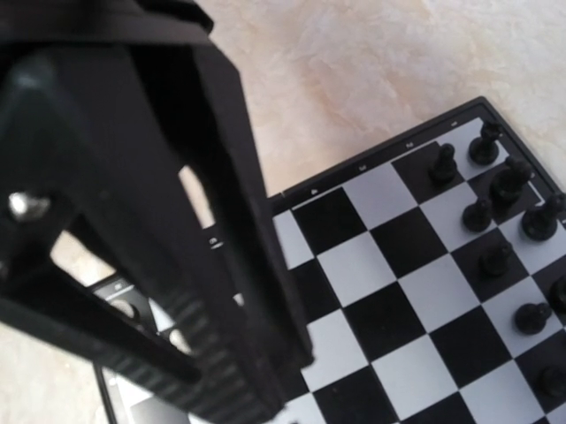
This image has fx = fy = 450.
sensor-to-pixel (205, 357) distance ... 0.083 meters
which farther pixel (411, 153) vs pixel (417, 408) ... pixel (411, 153)
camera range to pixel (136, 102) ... 0.073 meters
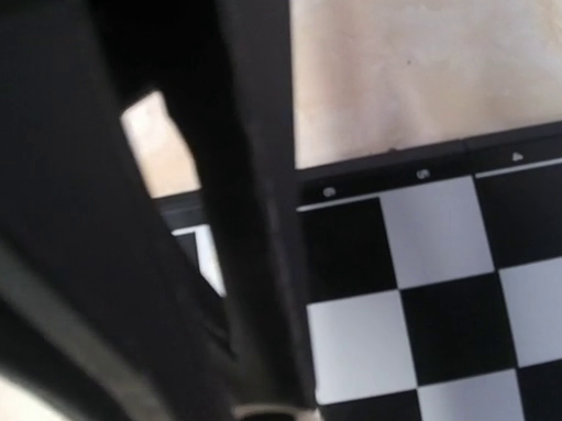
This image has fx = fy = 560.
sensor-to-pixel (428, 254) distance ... 0.178 meters
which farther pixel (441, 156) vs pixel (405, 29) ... pixel (405, 29)
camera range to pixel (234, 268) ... 0.085 meters
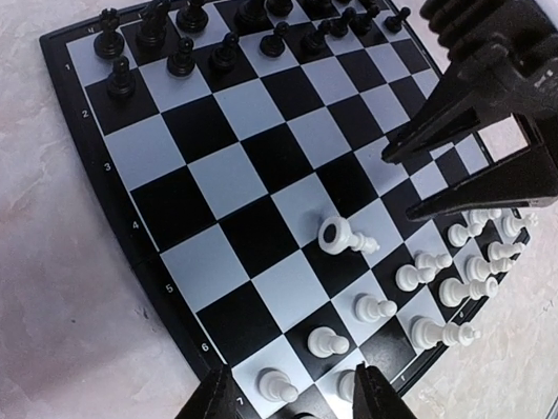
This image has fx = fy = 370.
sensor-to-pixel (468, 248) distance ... 0.241 meters
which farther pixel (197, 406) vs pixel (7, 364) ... pixel (7, 364)
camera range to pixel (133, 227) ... 0.164 meters
